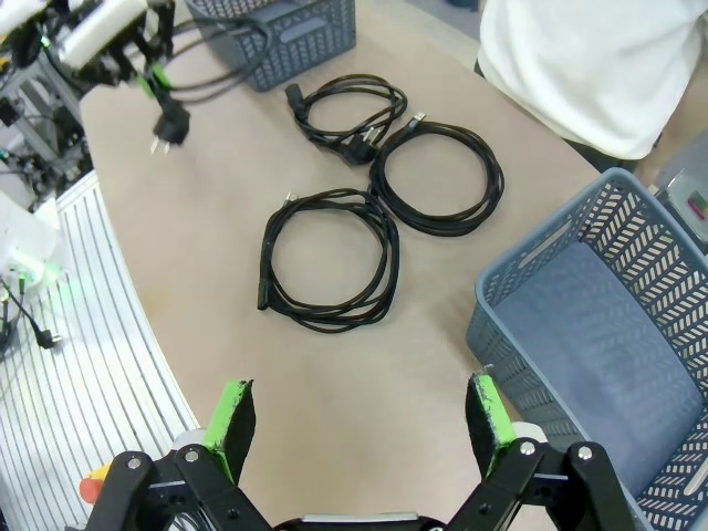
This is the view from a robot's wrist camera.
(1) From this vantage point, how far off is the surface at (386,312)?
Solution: Approx. 41.2 cm
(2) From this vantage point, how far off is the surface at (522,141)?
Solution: Approx. 50.6 cm
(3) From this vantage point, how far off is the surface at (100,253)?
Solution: Approx. 67.4 cm
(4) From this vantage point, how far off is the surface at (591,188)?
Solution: Approx. 31.9 cm
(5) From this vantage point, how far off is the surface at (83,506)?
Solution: Approx. 47.5 cm
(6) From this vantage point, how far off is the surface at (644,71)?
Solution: Approx. 35.2 cm
